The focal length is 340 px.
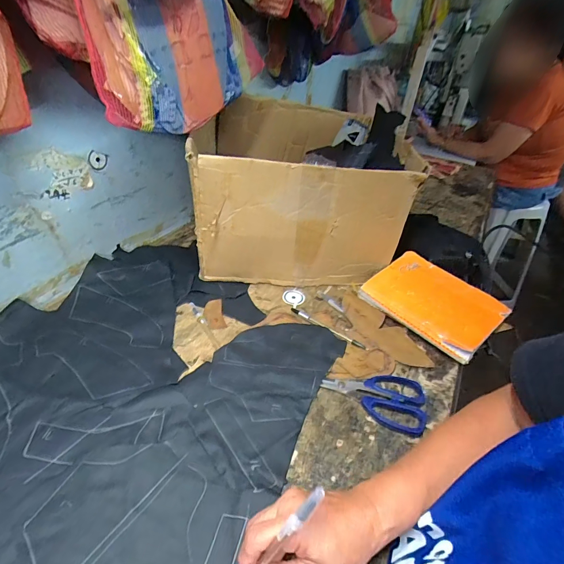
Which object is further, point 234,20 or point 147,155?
point 147,155

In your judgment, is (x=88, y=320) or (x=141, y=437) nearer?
(x=141, y=437)

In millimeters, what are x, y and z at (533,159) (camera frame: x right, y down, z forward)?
(918, -449, 1251)

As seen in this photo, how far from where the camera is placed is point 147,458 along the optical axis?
1.229 feet

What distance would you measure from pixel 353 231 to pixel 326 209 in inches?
2.64

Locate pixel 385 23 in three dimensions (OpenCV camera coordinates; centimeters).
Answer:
(21.6, -53.8, 71.2)

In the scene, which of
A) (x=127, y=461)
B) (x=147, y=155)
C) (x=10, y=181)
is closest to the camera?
(x=127, y=461)

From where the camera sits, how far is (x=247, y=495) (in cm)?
35.7

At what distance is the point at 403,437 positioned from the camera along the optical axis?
0.42 metres

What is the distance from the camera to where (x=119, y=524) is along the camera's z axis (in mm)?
328

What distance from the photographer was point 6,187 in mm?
468

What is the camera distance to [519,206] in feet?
4.64

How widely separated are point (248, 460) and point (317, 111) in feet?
2.19

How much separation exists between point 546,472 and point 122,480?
1.213 feet

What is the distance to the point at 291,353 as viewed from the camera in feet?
1.65

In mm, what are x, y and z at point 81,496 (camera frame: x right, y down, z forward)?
(-201, 214, 342)

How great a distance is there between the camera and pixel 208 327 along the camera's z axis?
543mm

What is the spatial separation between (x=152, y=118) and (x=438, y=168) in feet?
3.34

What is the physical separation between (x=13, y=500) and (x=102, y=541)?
104mm

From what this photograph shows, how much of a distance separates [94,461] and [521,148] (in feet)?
5.02

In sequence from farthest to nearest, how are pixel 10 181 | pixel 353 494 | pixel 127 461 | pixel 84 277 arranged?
pixel 84 277, pixel 10 181, pixel 127 461, pixel 353 494

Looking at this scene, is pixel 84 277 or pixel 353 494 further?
pixel 84 277

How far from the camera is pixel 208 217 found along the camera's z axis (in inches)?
20.59
